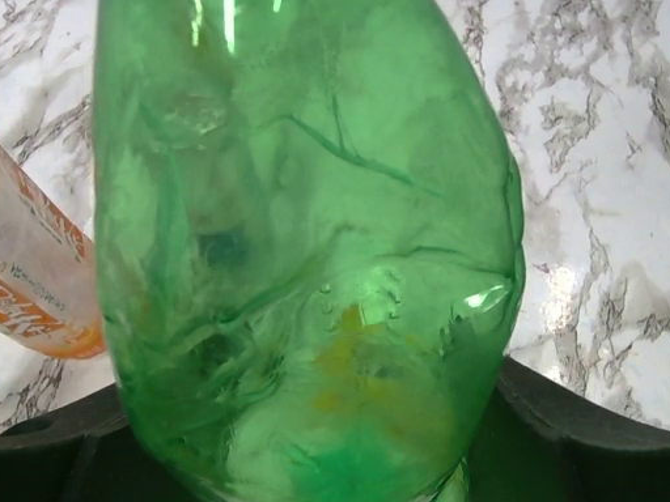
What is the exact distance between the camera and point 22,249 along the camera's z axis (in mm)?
230

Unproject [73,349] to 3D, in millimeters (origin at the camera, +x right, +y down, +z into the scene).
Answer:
(-146, 56, 293)

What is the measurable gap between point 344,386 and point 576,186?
0.333 m

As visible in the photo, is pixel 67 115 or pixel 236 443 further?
pixel 67 115

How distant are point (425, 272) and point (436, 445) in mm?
34

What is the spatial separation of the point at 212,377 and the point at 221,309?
1.1 centimetres

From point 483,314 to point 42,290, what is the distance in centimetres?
23.0

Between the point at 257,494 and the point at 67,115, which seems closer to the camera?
the point at 257,494

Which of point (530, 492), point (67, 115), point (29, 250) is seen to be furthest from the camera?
point (67, 115)

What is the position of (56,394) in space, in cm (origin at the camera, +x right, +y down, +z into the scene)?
(-16.4, 8.5, 30.9)

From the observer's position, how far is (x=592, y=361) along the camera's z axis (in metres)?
0.297

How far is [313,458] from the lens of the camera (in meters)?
0.084

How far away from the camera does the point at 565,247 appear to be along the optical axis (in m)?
0.335

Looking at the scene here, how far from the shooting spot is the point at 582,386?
0.290 m

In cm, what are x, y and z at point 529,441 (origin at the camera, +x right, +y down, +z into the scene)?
(2.9, 2.9, 7.4)

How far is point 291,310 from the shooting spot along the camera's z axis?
0.079m

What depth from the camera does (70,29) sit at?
0.468m

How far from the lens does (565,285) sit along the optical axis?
0.322 metres

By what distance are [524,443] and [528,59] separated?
41.5cm

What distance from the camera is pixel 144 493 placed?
0.275ft

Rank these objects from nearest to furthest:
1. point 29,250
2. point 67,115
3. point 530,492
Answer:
point 530,492 < point 29,250 < point 67,115

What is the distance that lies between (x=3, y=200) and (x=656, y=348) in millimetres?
351

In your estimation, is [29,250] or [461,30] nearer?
[29,250]
